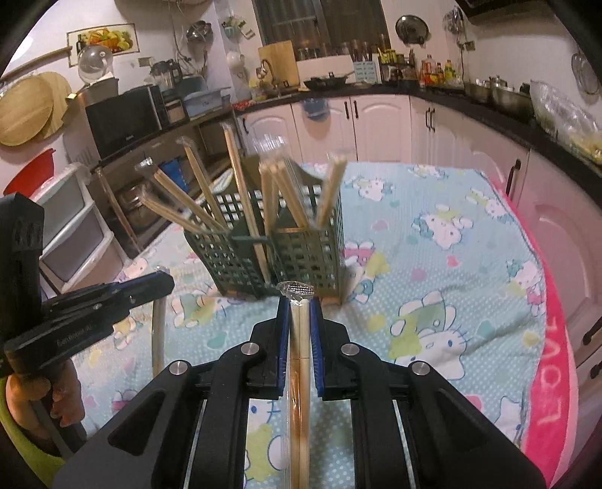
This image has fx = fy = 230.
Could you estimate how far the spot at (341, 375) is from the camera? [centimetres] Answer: About 6.7 centimetres
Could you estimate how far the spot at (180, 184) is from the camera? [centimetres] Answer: About 105.1 centimetres
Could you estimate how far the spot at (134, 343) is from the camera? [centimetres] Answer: About 25.7 centimetres
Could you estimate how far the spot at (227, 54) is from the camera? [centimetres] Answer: About 136.7 centimetres
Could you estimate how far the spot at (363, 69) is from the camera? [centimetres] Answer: About 147.9 centimetres
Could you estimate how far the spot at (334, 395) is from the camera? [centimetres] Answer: About 6.2 centimetres
